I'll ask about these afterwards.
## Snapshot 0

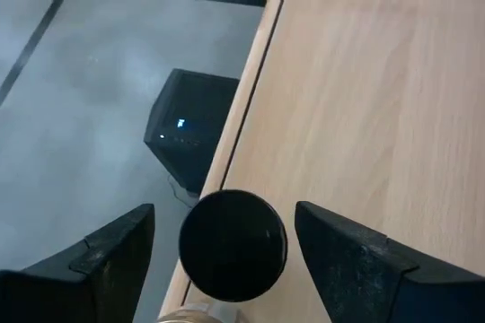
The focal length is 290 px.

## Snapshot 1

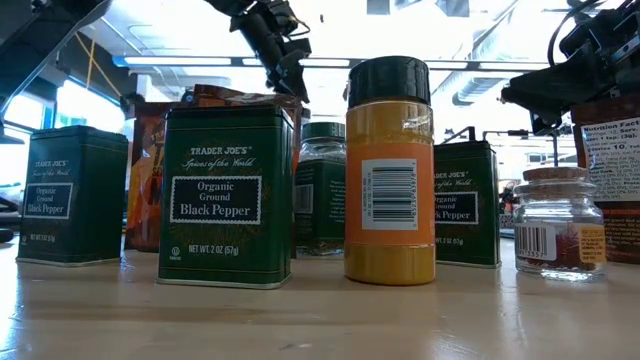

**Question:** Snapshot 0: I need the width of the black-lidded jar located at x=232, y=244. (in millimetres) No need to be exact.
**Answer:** about 43 mm

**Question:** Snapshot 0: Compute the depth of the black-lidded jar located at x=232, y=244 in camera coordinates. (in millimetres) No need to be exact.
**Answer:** about 115 mm

